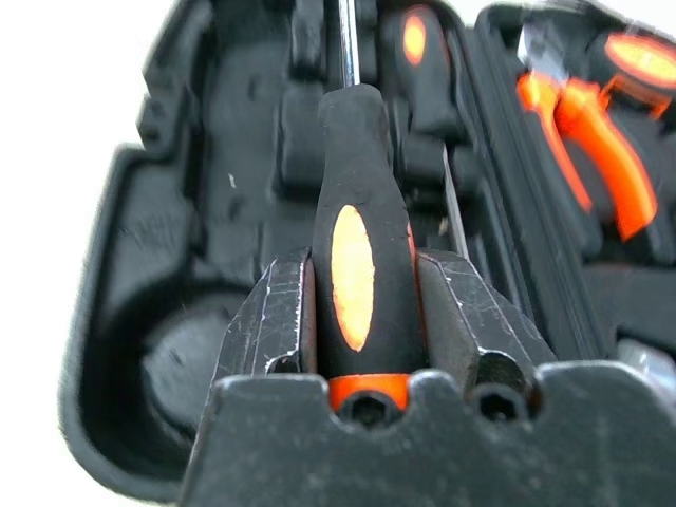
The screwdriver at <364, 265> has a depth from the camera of 8.8 centimetres.
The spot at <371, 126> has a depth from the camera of 11.3 centimetres.
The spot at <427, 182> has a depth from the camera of 16.8 centimetres.
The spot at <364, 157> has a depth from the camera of 10.6 centimetres.
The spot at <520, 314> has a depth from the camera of 6.7 centimetres.
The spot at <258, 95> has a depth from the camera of 19.3 centimetres.
